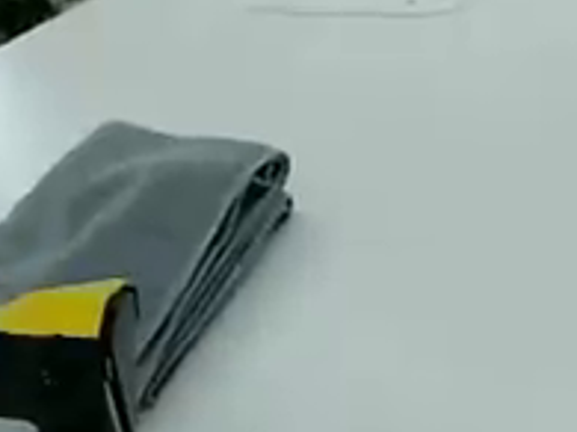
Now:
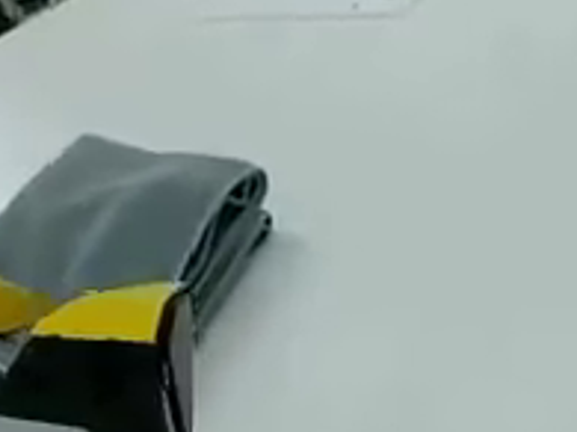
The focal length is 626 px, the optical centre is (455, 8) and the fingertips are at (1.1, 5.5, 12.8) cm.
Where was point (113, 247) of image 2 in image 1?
[137, 225]
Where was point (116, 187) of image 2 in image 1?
[141, 169]
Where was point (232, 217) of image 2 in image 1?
[255, 198]
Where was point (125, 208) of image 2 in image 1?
[149, 189]
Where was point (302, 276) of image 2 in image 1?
[322, 260]
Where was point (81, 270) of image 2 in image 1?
[103, 249]
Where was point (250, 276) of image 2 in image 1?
[269, 257]
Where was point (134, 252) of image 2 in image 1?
[158, 231]
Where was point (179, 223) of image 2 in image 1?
[202, 204]
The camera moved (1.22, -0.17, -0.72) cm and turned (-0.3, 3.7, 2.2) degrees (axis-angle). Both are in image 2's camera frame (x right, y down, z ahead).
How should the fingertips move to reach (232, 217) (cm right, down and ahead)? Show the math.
Same point in image 1: (255, 198)
Lens distortion: too large to triangulate
Depth ~ 29.2 cm
Right of the camera ~ -11.4 cm
Down from the camera ~ 10.7 cm
From the fingertips = (right, down, depth) - fingertips = (-11.4, 10.7, 29.2) - (1.1, 5.5, 12.8) = (-12.5, 5.2, 16.4) cm
Would closing now pinch that exact spot? no
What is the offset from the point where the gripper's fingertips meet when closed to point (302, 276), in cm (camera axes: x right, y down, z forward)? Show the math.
Same point in image 1: (322, 260)
Lens distortion: too large to triangulate
Depth ~ 27.9 cm
Right of the camera ~ -7.5 cm
Down from the camera ~ 13.1 cm
From the fingertips = (right, down, depth) - fingertips = (-7.5, 13.1, 27.9) - (1.1, 5.5, 12.8) = (-8.6, 7.6, 15.1) cm
Would closing now pinch that exact spot? no
